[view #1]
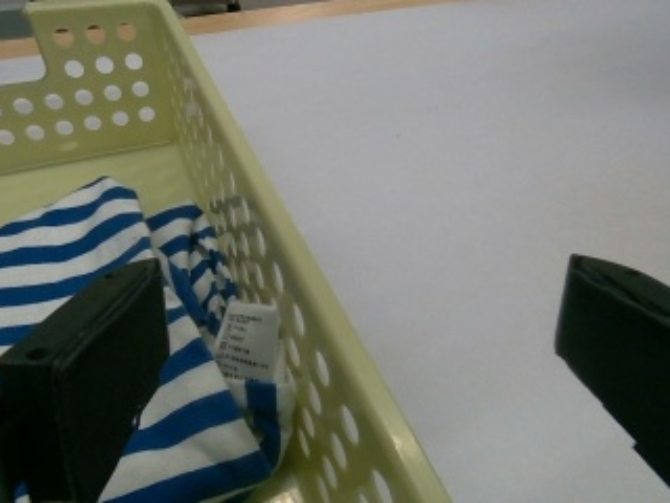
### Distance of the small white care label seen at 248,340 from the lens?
141 mm

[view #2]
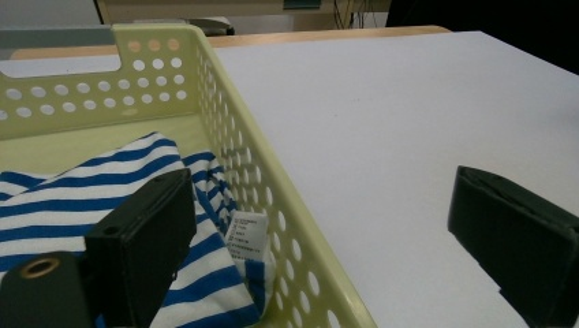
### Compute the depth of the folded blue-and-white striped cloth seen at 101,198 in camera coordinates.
179 mm

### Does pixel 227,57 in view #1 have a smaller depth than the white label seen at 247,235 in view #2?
no

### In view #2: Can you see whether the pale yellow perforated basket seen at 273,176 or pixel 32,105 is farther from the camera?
pixel 32,105

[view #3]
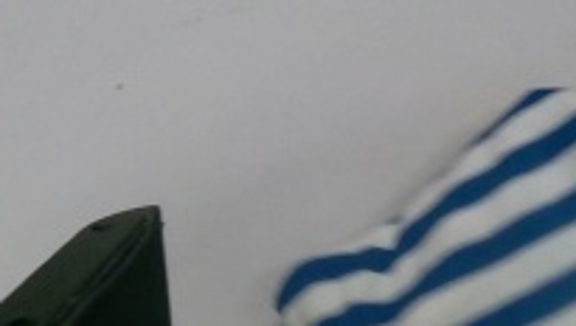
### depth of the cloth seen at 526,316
162 mm

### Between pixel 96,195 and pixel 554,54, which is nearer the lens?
pixel 96,195

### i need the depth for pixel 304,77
238 mm

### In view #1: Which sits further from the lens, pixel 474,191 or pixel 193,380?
pixel 474,191

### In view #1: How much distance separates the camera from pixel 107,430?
67 mm

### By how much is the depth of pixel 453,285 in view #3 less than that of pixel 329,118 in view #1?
141 mm

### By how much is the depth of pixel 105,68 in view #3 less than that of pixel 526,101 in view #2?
147 mm

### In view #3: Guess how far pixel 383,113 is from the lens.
222 mm

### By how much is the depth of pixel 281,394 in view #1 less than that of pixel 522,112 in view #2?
235 mm

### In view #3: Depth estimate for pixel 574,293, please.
166 mm

